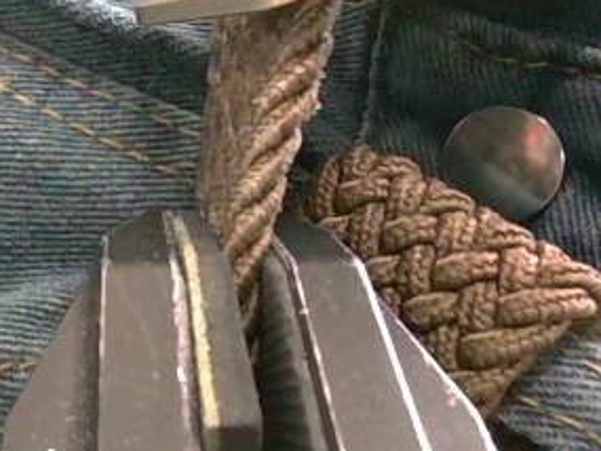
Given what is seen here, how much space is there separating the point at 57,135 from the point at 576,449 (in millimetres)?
72

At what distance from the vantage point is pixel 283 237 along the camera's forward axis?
79mm

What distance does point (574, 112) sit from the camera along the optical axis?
0.352ft

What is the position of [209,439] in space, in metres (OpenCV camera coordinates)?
(-0.007, 0.016, 0.061)

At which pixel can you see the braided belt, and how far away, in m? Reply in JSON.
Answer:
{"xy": [273, 127], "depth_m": 0.077}

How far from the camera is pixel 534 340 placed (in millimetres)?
84

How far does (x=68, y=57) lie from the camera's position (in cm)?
11.3

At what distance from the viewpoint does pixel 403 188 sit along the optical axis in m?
0.096

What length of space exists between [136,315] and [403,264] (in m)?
0.034

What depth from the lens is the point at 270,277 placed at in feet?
0.247

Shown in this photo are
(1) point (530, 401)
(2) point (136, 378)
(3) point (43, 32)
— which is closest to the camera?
(2) point (136, 378)

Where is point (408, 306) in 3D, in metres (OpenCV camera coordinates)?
(0.011, 0.008, 0.089)

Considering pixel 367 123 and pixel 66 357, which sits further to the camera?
pixel 367 123

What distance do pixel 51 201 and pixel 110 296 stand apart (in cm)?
3.9

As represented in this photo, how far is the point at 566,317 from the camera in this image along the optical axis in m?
0.084

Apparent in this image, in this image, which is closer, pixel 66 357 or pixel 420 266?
pixel 66 357

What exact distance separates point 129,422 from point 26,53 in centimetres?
7.0

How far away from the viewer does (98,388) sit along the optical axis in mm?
63
